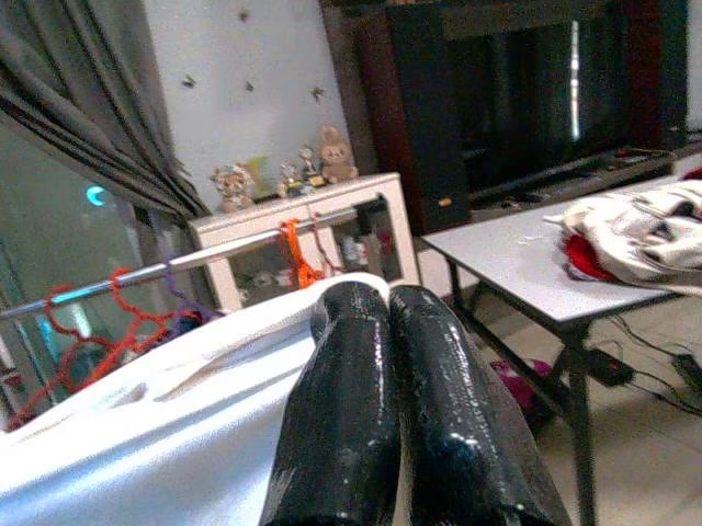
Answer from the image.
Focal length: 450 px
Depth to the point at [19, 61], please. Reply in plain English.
The estimated depth of the point at [19, 61] from the camera is 1144 mm.

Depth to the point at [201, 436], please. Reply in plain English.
The estimated depth of the point at [201, 436] from the camera is 108 mm.

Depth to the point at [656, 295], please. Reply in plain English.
The estimated depth of the point at [656, 295] from the camera is 611 mm.

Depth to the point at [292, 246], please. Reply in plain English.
The estimated depth of the point at [292, 246] from the camera is 633 mm.

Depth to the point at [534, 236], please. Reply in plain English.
The estimated depth of the point at [534, 236] from the camera is 970 mm.

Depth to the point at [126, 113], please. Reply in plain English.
The estimated depth of the point at [126, 113] from the camera is 1250 mm.

